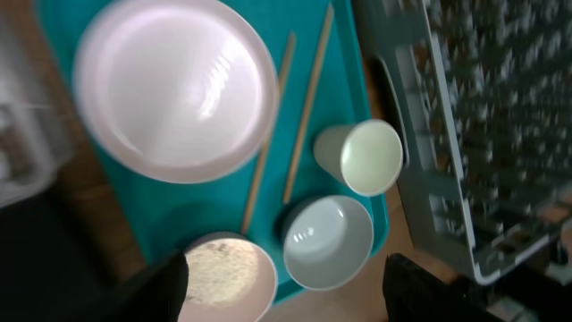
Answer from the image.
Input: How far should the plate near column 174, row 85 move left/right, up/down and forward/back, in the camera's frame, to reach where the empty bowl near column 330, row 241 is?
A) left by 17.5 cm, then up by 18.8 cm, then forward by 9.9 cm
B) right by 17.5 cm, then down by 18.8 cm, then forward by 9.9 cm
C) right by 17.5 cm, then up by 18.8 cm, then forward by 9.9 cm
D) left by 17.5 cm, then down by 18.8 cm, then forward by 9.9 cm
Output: B
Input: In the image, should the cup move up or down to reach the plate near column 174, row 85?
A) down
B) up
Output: B
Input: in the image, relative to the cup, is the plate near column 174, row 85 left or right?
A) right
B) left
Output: B
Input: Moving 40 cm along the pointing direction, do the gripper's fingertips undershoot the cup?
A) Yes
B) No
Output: B
